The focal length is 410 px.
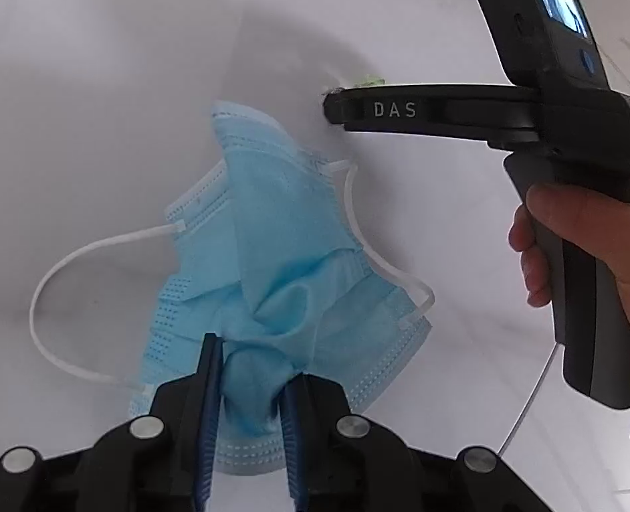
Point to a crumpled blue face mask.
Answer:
[269, 244]

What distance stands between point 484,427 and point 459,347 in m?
0.047

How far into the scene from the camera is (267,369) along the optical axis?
0.102m

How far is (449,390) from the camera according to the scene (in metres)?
0.198

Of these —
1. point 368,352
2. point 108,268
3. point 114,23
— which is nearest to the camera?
point 368,352

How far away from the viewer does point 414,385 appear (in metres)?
0.192

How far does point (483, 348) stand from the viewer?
0.217 m

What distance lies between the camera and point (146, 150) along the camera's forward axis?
0.186 metres

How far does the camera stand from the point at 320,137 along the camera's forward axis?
230 mm

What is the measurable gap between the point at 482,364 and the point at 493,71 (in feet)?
0.987

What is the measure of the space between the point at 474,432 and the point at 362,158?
165 mm

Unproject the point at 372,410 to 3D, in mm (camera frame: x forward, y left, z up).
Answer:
(178, -28, -70)

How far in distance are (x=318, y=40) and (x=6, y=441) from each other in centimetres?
30.4

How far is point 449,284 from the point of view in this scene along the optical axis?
0.224 m

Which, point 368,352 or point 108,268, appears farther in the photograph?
point 108,268

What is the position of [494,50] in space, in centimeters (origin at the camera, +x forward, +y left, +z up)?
(39.3, -21.1, 22.6)

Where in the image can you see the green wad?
(366, 81)

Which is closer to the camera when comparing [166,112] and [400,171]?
[166,112]

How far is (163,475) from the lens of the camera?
2.53 inches
